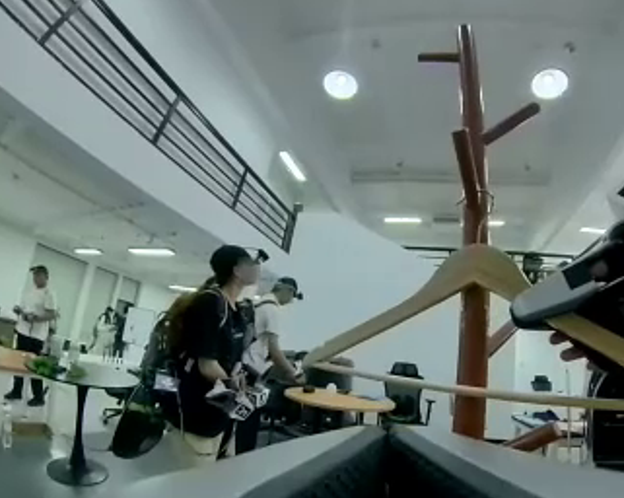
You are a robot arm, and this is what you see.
the stand at (469, 209) camera depth ... 1.1 feet
